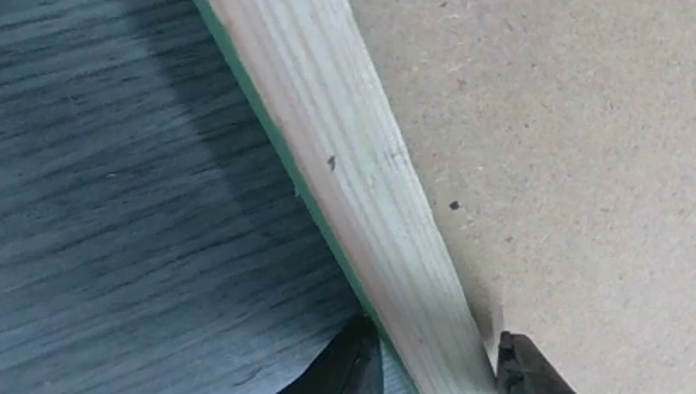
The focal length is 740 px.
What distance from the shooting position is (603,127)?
5.83 inches

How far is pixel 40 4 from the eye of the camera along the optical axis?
0.10 metres

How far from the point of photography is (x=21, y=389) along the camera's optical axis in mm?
124

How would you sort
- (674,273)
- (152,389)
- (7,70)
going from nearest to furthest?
(7,70) < (152,389) < (674,273)

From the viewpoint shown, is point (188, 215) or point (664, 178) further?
point (664, 178)

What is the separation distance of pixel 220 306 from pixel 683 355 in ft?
0.49

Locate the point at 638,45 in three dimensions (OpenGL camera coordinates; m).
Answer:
(0.057, 0.030, -0.141)

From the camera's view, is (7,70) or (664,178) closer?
(7,70)

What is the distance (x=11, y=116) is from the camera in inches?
4.11

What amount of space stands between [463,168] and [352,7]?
0.128 feet

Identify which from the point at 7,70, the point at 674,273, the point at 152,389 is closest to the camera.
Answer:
the point at 7,70

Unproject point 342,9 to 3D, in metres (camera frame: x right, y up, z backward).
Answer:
(0.000, 0.027, -0.110)

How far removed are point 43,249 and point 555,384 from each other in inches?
3.07

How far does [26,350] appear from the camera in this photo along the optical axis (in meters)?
0.12

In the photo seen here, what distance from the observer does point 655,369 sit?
20.6 cm

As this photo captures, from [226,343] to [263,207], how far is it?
2.8cm

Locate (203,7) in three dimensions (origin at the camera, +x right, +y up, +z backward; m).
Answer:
(-0.019, 0.025, -0.104)

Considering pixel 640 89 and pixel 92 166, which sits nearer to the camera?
pixel 92 166

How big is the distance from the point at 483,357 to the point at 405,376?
1.9 centimetres

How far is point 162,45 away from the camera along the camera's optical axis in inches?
4.22

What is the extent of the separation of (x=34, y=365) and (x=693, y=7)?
0.14 m

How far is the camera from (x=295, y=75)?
11.1 cm

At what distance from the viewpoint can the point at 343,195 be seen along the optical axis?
12.2 centimetres
